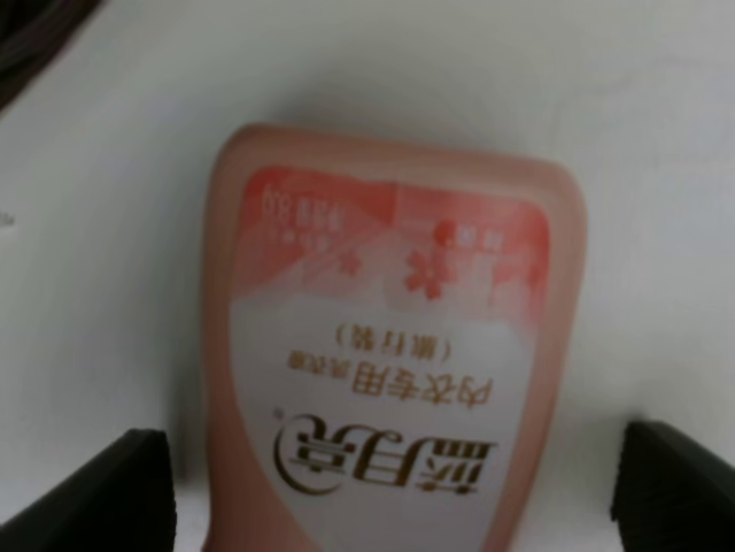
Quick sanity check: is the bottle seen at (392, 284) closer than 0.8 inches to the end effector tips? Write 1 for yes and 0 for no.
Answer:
0
